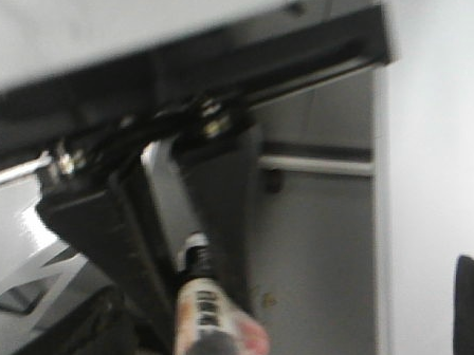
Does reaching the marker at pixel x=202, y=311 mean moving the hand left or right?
Left.

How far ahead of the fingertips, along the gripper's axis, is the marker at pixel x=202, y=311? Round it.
About 3 cm.

